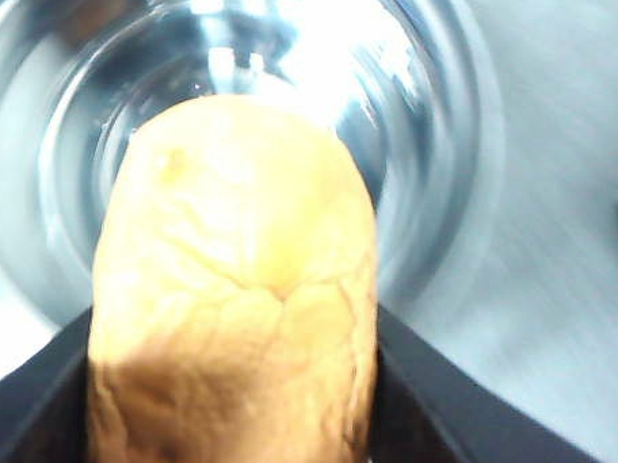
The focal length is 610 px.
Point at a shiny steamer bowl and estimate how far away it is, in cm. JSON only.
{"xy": [206, 49], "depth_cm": 32.1}
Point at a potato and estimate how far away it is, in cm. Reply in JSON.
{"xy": [232, 307], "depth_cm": 8.8}
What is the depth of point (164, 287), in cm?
9.1
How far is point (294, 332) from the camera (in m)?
0.089
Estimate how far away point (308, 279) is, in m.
0.092
